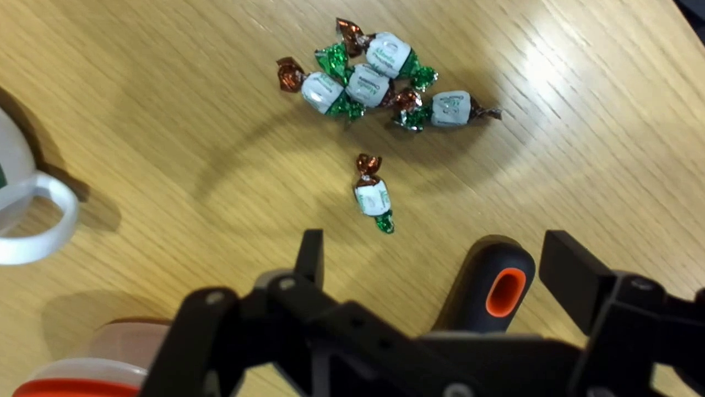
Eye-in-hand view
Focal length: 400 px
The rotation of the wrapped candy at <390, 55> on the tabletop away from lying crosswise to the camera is 25°.
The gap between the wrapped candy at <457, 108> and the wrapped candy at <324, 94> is 2.0 centimeters.
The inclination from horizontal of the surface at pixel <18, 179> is 84°.
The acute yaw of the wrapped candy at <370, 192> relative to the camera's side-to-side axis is 75°.
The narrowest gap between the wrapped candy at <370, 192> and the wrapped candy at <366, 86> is 3.3 centimeters.
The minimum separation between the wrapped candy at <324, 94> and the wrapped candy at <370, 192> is 2.4 centimeters.
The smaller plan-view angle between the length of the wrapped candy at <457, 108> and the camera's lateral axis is 10°.
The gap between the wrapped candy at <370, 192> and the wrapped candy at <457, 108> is 2.7 centimeters.
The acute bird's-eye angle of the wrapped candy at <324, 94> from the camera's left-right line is 31°.
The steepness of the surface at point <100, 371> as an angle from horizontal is 80°.
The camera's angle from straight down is 25°.
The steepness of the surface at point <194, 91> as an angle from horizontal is 0°.
